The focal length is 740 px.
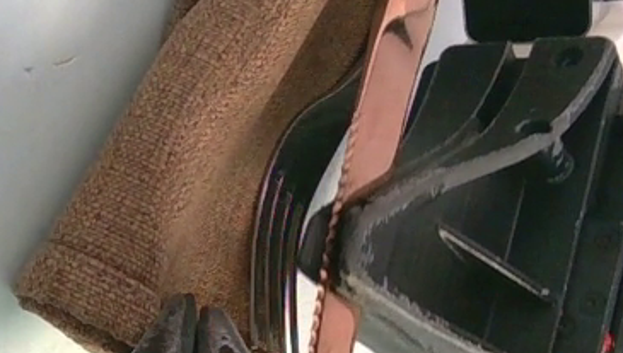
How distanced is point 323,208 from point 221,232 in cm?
2.6

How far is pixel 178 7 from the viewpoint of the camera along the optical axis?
0.14 metres

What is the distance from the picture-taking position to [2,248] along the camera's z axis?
0.381 feet

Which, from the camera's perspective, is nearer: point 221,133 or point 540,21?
point 221,133

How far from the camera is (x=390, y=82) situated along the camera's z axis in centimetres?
16.4

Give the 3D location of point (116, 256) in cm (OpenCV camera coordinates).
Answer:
(-3.3, 1.3, 11.9)

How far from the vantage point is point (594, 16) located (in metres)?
0.26

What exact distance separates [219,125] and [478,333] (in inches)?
3.86

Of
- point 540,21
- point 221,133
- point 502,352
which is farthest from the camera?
point 540,21

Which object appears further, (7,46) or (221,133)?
(221,133)

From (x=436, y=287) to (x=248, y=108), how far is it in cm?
6.6

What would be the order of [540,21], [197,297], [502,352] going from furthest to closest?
1. [540,21]
2. [502,352]
3. [197,297]

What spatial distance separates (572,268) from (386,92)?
0.08 meters

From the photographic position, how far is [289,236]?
0.595ft

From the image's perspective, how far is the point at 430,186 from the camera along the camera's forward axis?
0.17 m

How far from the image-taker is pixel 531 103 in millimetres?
210

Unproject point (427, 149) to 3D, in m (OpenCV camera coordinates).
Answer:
(0.029, -0.007, 0.201)

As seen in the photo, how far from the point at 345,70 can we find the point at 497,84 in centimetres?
5.7

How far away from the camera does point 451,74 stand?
0.766 ft

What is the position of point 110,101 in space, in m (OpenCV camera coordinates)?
(-0.037, -0.014, 0.133)

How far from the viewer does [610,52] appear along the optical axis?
21.9 centimetres

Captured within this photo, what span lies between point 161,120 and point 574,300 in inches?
5.05

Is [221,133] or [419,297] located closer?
[221,133]
